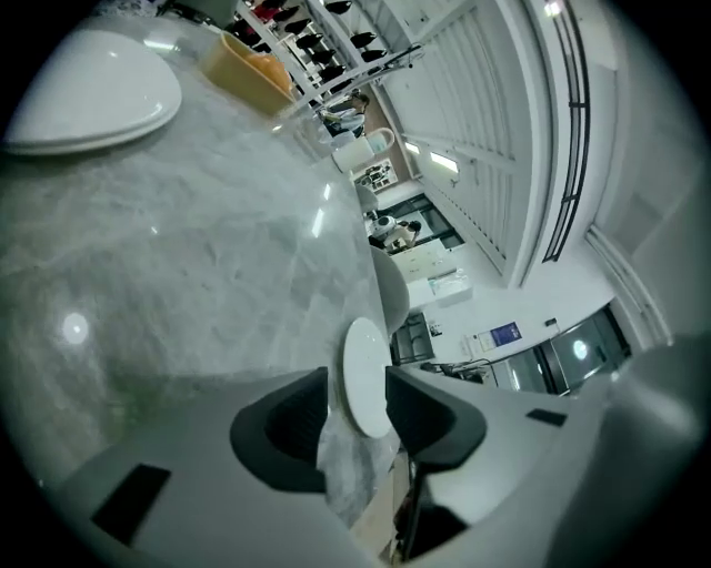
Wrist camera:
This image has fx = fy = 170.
Distance of the single plate near [366, 378] from the lens? No need to be exact. Say it as you would aloud.
eighteen centimetres
Quick one: depth of the spot at pixel [231, 199]? No need to be exact. Say it as you would aloud.
ten centimetres
Compute the depth of the spot at pixel [483, 225] in camera coordinates. No need to be exact. Say it as you would aloud.
two hundred ninety-four centimetres
Quick one: depth of the spot at pixel [371, 437]? No need to be exact. Say it as you would aloud.
fifteen centimetres
Give the depth of the spot at pixel [400, 143] relative to the camera. No need to be exact. Say it as you would aloud.
three hundred ninety-six centimetres
If I'm looking through this camera, how far away is the spot at pixel [233, 367]? No need to be exact. Say it as you would aloud.
seven centimetres
